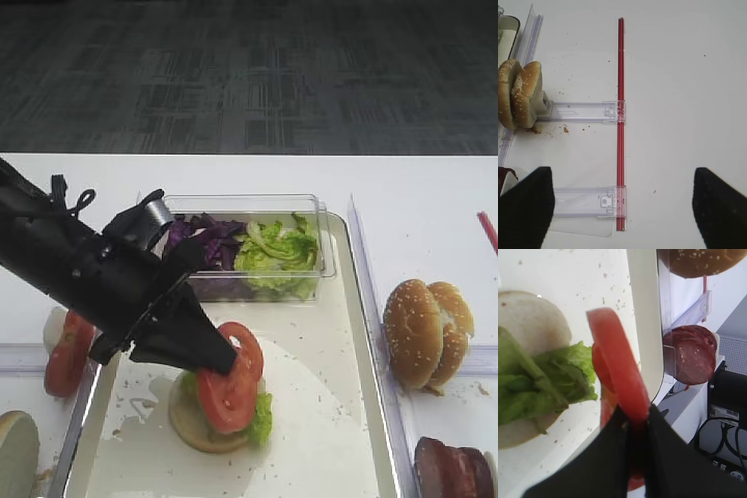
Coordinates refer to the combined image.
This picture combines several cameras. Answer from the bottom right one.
**Who is nearer to the camera, the tomato slice at x=616, y=369 or the lettuce at x=525, y=372? Format: JSON**
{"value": "tomato slice"}

**Width across the tomato slice at x=616, y=369, please. Give it in mm. Format: JSON**
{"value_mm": 11}

**The length of the tomato slice at x=616, y=369 is what (mm)? Format: JSON**
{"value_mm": 50}

